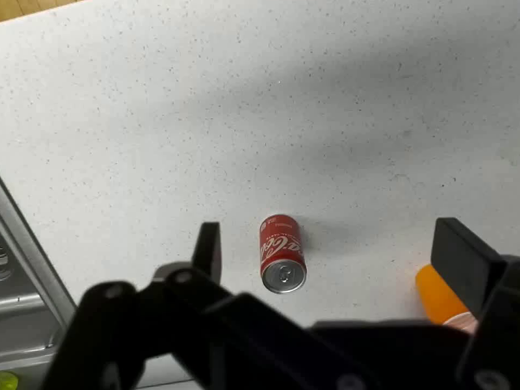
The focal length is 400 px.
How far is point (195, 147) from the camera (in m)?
0.509
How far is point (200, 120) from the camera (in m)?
0.491
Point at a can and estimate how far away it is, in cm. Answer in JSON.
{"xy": [282, 251], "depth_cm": 47.8}
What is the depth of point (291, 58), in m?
0.456
